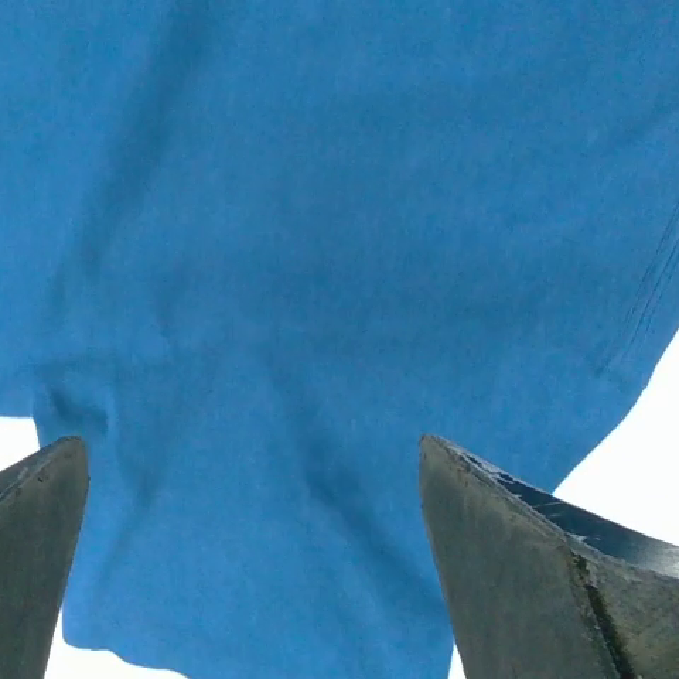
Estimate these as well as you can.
* **side offset from the gripper to the blue cloth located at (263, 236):** 0.5 cm right
